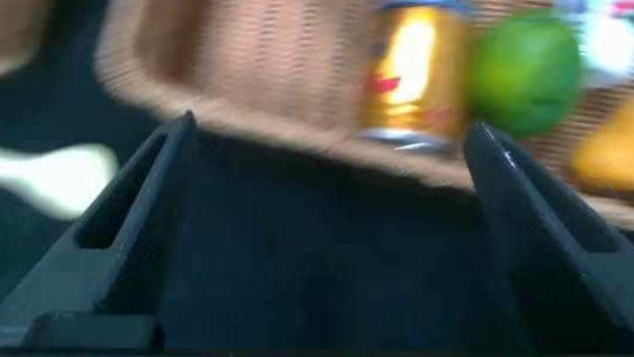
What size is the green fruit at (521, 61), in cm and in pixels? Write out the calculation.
True span ≈ 7.2 cm
Edge pixels: (513, 14), (535, 135)
Span in pixels = √((535 − 513)² + (135 − 14)²) = 123 px
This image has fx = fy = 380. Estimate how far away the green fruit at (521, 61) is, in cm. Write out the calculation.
Distance from the camera = focal length × true span / span in pixels = 380 × 7.2 / 123 = 22.2 cm
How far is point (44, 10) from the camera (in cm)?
27.5
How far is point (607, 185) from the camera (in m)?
0.257
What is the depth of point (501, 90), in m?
0.217
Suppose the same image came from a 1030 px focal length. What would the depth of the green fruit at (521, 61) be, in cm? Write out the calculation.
Distance from the camera = focal length × true span / span in pixels = 1030 × 7.2 / 123 = 60.3 cm
